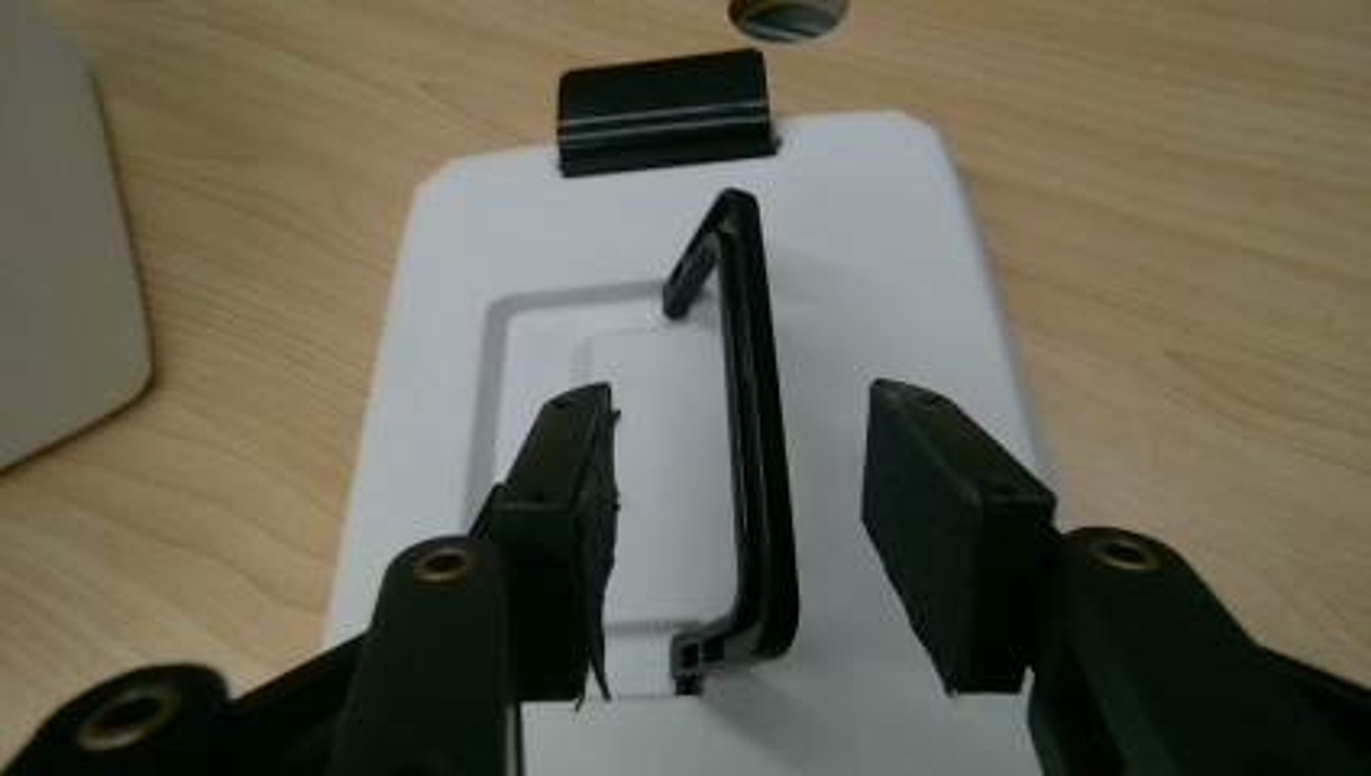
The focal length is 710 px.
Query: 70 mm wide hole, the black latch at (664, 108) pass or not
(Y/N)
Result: Y
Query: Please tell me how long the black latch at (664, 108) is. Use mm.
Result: around 64 mm
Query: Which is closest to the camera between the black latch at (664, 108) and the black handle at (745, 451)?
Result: the black handle
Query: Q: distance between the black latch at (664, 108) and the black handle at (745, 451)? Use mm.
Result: around 127 mm
